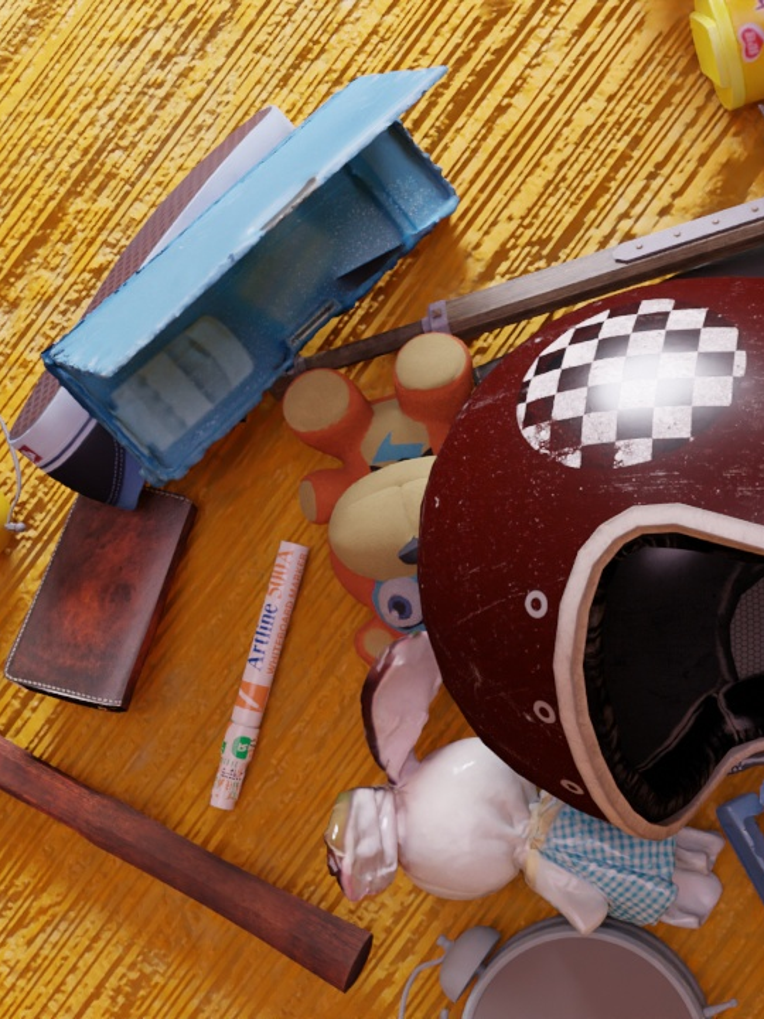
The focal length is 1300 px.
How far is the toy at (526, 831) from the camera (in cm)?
63.1
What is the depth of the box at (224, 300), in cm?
64.2
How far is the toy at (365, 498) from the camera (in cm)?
65.8
